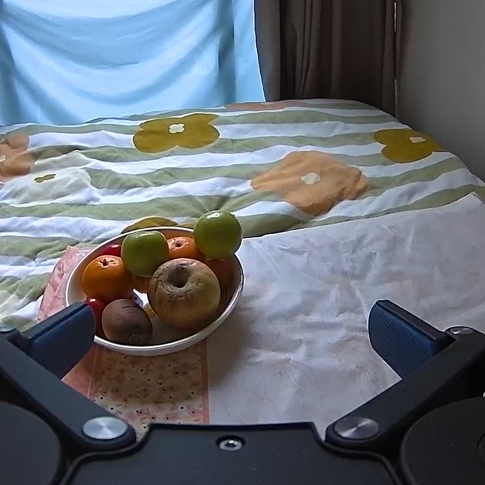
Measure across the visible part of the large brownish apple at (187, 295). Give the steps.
Real size: about 7.2 cm
Edges: (147, 295), (221, 295)
Size in pixels = 221 - 147 = 74 px
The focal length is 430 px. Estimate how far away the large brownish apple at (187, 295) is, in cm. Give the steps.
Depth = focal length * real size / size in pixels = 430 * 7.2 / 74 = 41.8 cm
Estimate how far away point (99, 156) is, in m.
1.19
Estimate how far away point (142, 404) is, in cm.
36.1
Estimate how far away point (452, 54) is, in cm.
121.2
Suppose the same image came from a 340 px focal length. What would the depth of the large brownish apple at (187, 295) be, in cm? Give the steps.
Depth = focal length * real size / size in pixels = 340 * 7.2 / 74 = 33.1 cm
